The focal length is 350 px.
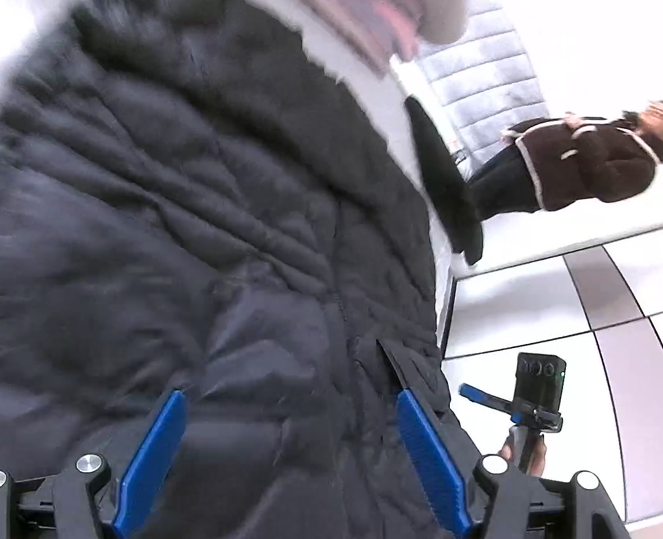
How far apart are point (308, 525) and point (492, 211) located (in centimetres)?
140.6

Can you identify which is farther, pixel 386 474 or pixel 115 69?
pixel 386 474

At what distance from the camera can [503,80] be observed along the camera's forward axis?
1654mm

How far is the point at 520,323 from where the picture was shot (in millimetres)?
1757

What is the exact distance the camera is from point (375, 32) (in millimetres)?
748

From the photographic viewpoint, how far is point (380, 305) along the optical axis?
1.247 feet

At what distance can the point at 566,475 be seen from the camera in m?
0.875

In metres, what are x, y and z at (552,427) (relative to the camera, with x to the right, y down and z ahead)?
(0.342, 0.222, 0.419)

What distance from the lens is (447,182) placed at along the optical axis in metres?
0.877

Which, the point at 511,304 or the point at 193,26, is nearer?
the point at 193,26

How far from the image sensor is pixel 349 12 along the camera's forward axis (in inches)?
26.49

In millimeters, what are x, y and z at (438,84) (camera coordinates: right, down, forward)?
(627, -1057, 1768)

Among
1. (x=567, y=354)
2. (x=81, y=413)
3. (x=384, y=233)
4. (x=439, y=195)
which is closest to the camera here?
(x=81, y=413)

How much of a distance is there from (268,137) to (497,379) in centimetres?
163.5

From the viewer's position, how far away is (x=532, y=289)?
1947mm

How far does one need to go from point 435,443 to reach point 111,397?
131mm

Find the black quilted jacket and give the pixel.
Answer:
[205, 282]

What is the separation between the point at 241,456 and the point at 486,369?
5.649ft

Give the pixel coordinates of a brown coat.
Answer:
(585, 167)
